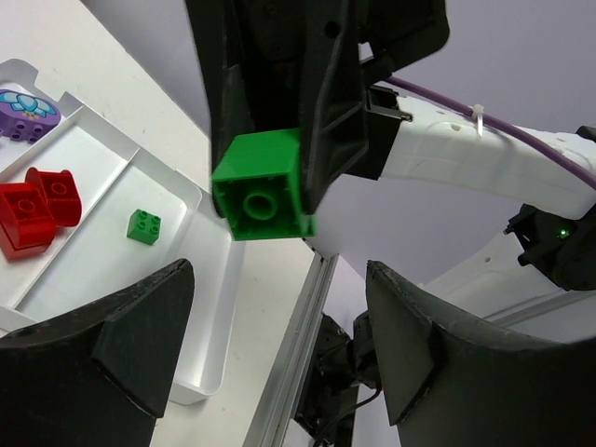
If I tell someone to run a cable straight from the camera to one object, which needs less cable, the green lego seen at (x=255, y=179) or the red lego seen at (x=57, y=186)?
The green lego

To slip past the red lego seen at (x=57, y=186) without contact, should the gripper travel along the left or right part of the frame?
Right

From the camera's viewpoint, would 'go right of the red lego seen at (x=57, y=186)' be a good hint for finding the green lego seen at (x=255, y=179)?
Yes

